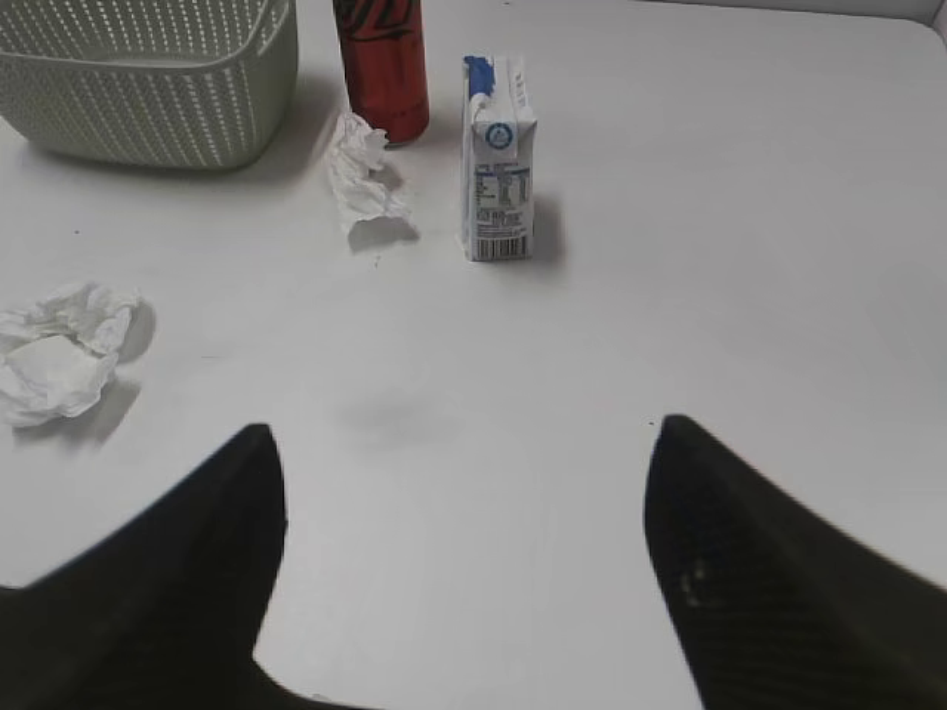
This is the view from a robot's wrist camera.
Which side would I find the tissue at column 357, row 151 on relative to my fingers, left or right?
Going by the photo, left.
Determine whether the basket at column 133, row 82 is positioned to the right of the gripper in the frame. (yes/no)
No.
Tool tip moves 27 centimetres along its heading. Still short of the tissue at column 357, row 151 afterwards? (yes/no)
Yes.
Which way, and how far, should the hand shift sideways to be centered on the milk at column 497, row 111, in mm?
Should be 21 millimetres right.
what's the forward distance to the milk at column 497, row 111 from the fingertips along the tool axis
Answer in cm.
29.8 centimetres forward.
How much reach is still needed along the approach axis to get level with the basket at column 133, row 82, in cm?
Estimated 36.1 centimetres.
